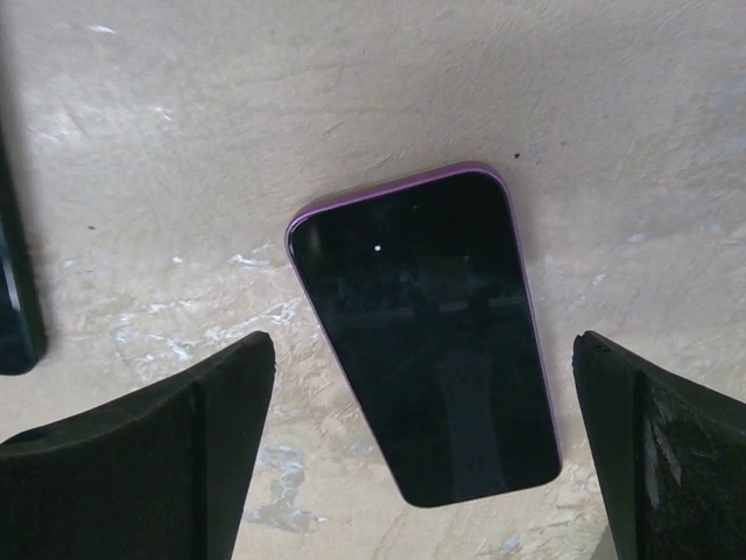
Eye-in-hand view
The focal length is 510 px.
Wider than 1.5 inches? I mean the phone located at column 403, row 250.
Yep.
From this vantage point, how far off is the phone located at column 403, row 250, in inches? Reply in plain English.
The phone located at column 403, row 250 appears at a camera distance of 6.3 inches.
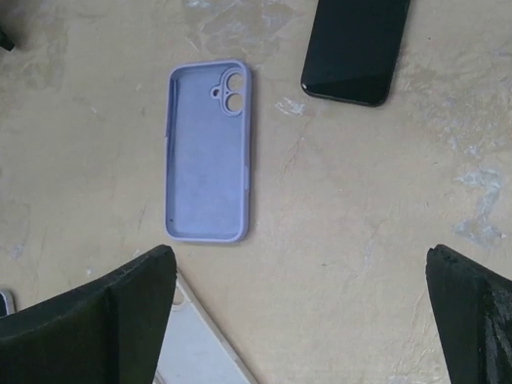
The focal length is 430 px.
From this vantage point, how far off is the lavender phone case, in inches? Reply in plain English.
The lavender phone case appears at a camera distance of 14.2 inches.
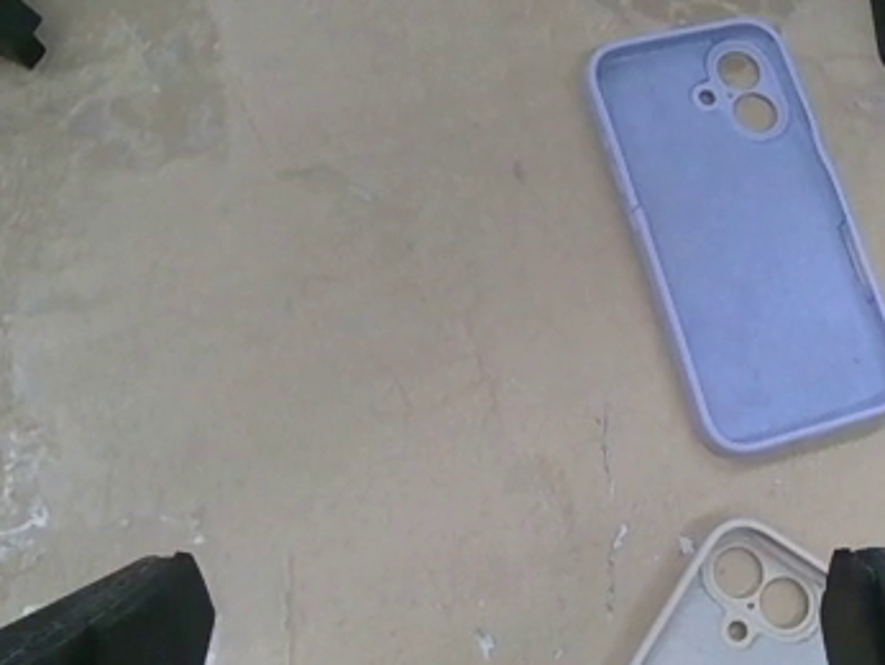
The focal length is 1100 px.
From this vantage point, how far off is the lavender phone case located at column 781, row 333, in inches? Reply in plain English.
The lavender phone case located at column 781, row 333 appears at a camera distance of 14.7 inches.
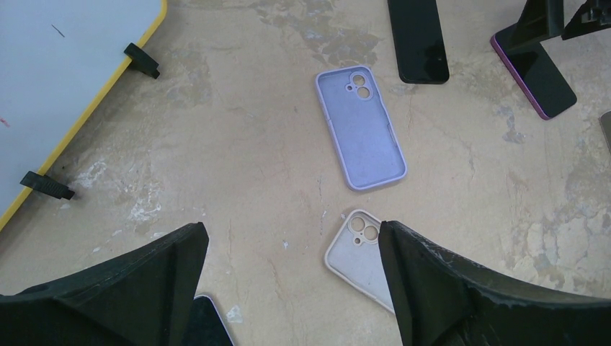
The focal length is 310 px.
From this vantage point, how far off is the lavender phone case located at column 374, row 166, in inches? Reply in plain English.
The lavender phone case located at column 374, row 166 appears at a camera distance of 14.4 inches.
